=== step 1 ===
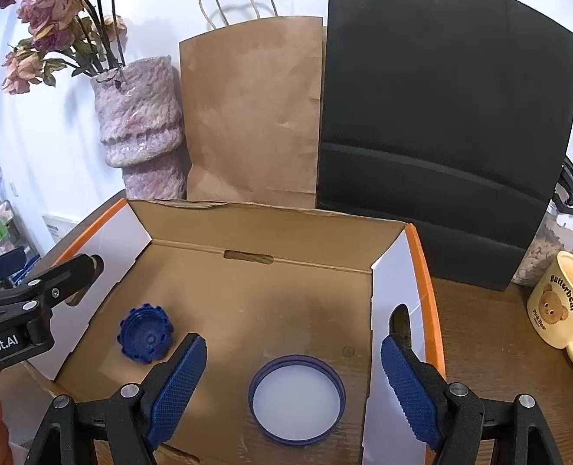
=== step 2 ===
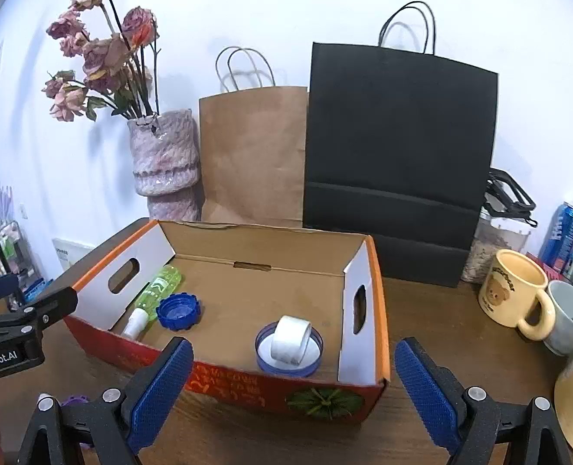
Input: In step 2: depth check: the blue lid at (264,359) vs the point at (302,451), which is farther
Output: Looking at the blue lid at (264,359) and the point at (302,451), the one further back is the blue lid at (264,359).
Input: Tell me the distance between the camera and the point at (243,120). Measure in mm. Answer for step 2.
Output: Looking through the camera, the point at (243,120) is about 400 mm away.
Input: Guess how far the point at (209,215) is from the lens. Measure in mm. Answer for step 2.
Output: From the lens, the point at (209,215) is about 487 mm away.
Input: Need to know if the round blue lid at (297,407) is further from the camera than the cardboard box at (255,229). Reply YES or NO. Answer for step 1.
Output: NO
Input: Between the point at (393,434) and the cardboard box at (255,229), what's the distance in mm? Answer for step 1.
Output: The estimated distance from the cardboard box at (255,229) to the point at (393,434) is 221 mm.
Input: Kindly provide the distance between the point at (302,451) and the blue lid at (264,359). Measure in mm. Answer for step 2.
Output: Straight-line distance, the point at (302,451) to the blue lid at (264,359): 97 mm.
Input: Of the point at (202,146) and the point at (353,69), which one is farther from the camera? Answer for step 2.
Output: Of the point at (353,69) and the point at (202,146), the one farther from the camera is the point at (202,146).
